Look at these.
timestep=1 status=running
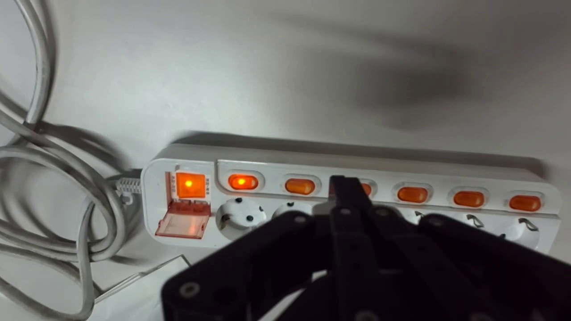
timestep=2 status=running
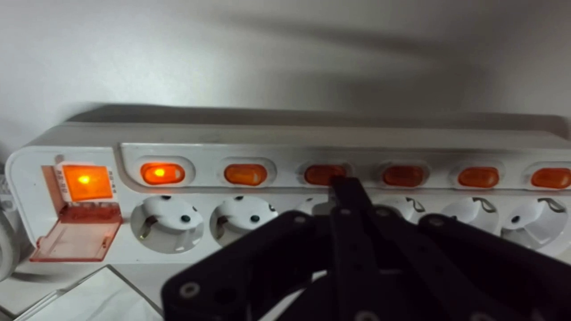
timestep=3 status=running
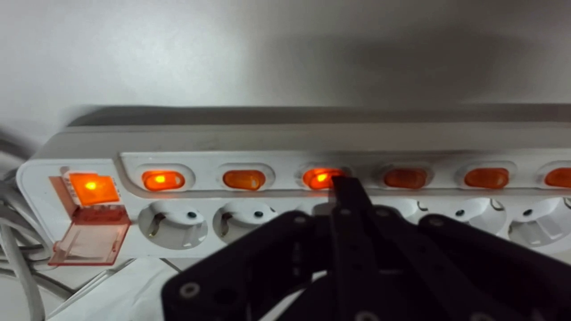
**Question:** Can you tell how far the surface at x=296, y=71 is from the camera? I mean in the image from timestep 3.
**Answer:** Roughly 17.5 centimeters.

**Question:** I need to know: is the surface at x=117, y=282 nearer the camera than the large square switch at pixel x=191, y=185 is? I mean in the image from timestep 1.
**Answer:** No.

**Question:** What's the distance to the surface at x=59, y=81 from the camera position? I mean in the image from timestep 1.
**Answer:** Roughly 25.3 centimeters.

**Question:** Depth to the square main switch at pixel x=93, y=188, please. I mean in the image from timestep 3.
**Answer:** Roughly 17.0 centimeters.

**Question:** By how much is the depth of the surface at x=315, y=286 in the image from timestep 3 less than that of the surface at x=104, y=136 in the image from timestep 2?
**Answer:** 7.8 centimeters.

